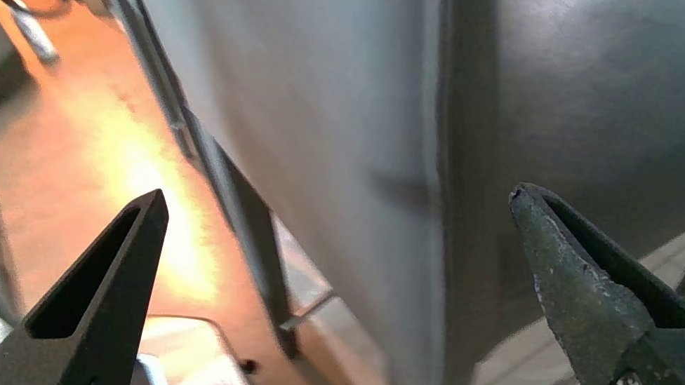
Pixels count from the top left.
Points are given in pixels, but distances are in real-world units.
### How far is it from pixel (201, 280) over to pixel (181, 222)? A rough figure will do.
0.18 meters

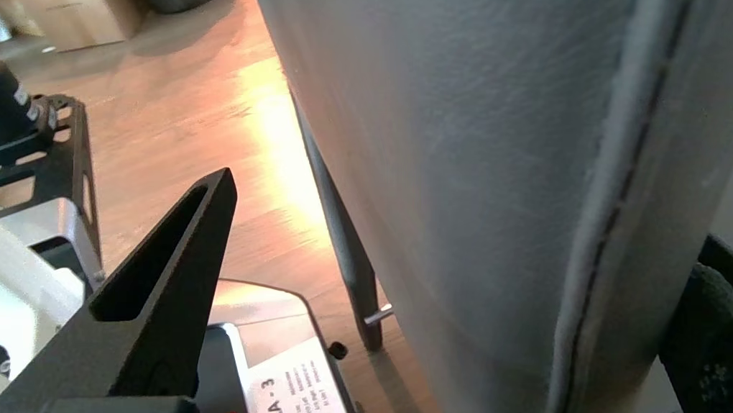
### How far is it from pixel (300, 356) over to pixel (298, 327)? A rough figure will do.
0.04 meters

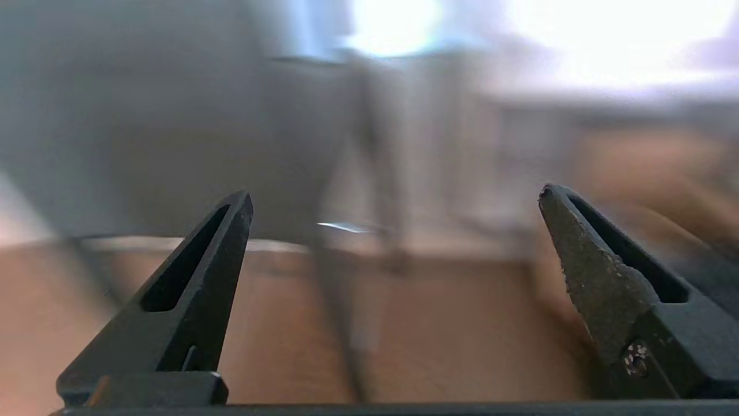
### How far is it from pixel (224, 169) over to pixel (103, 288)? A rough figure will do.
0.33 meters

